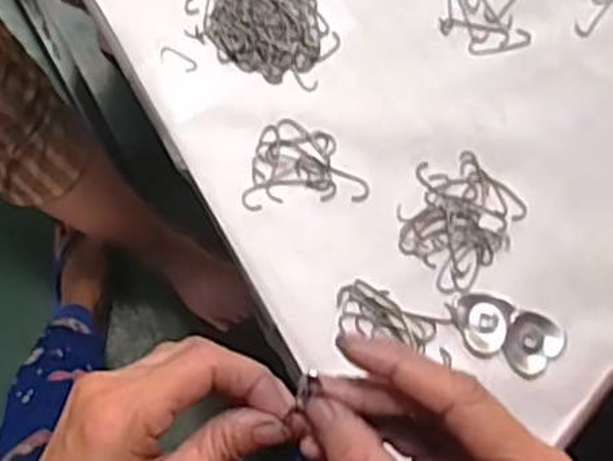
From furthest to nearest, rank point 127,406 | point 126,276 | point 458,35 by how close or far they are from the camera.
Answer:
point 126,276, point 458,35, point 127,406

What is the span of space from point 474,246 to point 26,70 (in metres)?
0.532

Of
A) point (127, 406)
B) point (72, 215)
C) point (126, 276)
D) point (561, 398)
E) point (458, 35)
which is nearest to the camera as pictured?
point (127, 406)

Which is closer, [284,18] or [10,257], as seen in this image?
[284,18]

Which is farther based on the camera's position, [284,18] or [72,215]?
[72,215]

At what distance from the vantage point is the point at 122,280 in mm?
1202

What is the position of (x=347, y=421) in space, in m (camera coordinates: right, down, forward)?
(0.014, 0.065, 0.282)

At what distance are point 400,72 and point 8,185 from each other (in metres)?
0.528

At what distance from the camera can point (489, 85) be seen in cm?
51.8

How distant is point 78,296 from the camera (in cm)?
111.5

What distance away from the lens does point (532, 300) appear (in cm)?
48.7

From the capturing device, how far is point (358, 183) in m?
0.491

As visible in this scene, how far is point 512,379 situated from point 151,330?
2.740ft

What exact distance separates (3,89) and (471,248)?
508mm

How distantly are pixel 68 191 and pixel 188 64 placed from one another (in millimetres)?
463

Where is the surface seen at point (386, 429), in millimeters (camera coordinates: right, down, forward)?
(29, 74, 310)

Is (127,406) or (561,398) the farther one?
(561,398)

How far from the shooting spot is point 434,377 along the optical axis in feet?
0.886

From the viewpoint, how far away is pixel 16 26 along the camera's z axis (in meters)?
1.290

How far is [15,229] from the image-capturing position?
131.7cm

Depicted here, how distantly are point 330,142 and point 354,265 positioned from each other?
0.251ft

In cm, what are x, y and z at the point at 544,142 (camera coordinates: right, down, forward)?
(14.3, -5.4, 51.3)

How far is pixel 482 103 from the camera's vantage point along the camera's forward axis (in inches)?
20.24
